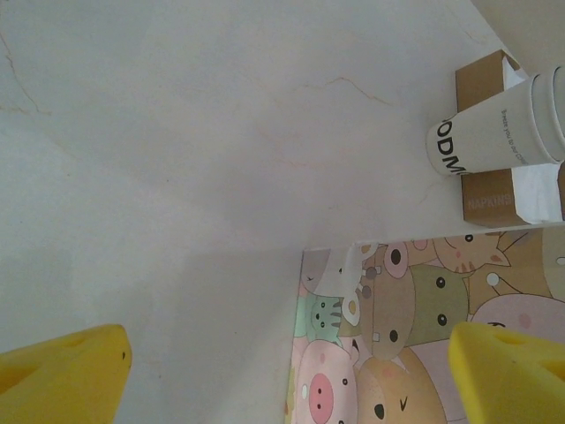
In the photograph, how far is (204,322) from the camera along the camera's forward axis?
0.724 feet

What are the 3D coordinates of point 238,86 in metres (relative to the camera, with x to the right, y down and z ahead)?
(-0.033, -0.094, 0.261)

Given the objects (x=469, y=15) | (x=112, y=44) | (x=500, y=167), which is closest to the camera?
(x=112, y=44)

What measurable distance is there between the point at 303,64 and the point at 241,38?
6.0cm

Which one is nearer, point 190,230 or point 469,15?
point 190,230

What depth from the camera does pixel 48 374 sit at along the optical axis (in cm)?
6.7

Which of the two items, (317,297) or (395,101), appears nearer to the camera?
(317,297)

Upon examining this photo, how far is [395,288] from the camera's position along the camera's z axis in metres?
0.192

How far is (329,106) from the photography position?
31.3cm

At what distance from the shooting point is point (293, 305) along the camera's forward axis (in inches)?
10.30

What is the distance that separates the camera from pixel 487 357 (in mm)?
77

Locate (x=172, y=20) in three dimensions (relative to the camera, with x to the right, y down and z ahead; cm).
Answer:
(-7.6, -13.1, 23.7)

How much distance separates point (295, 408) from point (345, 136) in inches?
8.87

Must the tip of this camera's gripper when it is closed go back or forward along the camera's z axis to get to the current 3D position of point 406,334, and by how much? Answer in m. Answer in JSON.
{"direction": "forward", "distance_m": 0.087}

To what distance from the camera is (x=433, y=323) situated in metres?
0.169

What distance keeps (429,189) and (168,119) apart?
0.947 feet

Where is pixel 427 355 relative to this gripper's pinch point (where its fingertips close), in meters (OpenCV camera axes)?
(0.069, 0.035, 0.075)

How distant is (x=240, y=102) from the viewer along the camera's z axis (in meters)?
0.260

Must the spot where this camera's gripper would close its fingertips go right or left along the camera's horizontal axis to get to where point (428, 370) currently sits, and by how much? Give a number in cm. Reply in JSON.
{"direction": "right", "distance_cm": 6.9}

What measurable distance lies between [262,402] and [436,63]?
0.426 metres

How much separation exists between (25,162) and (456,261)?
0.735ft

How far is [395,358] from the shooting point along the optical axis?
182 mm

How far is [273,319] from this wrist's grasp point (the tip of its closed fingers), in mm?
162

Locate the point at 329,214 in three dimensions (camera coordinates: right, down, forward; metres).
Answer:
(0.040, 0.002, 0.295)

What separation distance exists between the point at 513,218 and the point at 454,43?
9.87 inches

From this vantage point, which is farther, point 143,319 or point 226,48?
point 226,48

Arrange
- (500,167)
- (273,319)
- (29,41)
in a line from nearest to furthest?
(29,41) → (273,319) → (500,167)
